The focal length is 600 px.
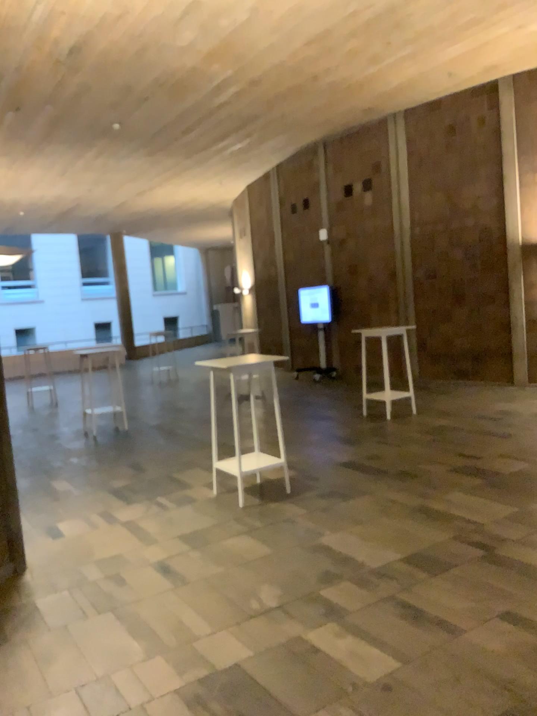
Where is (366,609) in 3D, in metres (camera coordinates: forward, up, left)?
(3.09, -1.33, -0.51)

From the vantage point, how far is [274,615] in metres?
3.12

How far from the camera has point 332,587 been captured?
3.35m

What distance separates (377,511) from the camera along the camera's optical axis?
4.45 meters

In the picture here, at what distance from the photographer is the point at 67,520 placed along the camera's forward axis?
15.8ft

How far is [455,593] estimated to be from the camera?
3186mm

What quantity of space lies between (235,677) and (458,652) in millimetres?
995

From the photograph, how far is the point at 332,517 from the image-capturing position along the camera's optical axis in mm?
4410

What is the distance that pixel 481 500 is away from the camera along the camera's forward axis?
14.8 feet

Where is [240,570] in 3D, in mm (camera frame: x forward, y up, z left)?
(3664, -1341, 163)

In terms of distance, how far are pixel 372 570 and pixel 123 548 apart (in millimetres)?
1739

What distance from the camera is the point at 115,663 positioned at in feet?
9.28

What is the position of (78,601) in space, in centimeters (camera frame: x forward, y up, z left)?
(346, -144, 109)

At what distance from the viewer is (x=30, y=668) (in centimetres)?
284
